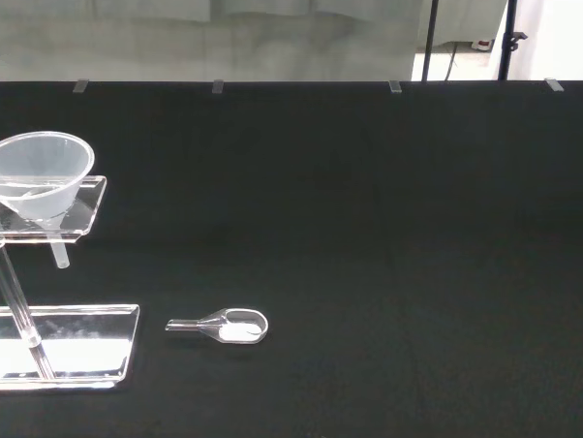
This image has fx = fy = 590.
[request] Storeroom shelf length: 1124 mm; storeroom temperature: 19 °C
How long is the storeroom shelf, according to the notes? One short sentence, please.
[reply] The storeroom shelf is 1124 mm long.
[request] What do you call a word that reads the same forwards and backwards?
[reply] A palindrome
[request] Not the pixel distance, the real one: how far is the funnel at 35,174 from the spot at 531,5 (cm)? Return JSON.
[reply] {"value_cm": 123.7}
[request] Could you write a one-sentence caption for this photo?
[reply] A clear scoop-shaped object lies on a black surface beside a funnel held in a clear stand.
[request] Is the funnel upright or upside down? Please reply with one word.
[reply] Upright
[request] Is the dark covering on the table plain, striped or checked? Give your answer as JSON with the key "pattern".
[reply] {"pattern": "plain"}
